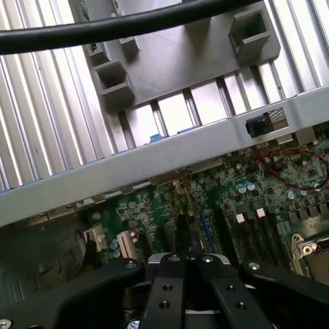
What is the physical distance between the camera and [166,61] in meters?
0.305

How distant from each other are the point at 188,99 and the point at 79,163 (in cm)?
14.6

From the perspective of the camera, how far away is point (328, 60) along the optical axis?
297 millimetres

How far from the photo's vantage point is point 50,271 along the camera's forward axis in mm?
214

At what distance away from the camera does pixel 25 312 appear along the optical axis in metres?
0.076

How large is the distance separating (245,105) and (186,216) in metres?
0.139

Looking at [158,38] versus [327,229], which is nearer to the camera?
[327,229]

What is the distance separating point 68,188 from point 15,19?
29.9cm

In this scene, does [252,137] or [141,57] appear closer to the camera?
[252,137]

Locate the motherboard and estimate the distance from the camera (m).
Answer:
[274,199], 0.276 m

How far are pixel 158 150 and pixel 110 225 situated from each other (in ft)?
0.595

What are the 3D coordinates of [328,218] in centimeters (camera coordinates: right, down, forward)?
(16.6, 5.5, 27.0)

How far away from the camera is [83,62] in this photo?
320mm

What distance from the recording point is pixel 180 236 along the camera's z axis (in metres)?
0.276

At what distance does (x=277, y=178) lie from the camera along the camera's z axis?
276 mm

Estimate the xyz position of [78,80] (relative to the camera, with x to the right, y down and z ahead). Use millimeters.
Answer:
(-102, -100, 320)

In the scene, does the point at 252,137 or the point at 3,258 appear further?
the point at 3,258

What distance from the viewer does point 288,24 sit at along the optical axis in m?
0.302
